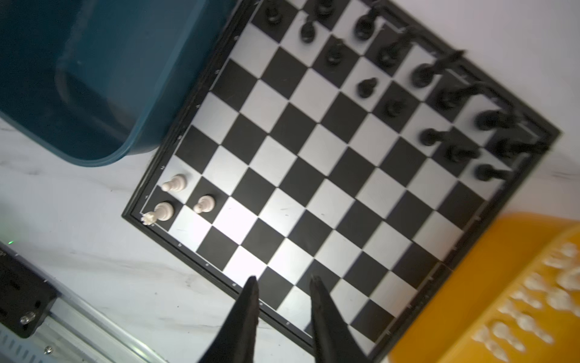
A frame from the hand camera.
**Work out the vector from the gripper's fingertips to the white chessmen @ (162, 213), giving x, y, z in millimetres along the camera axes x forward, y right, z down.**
(112, -122, -11)

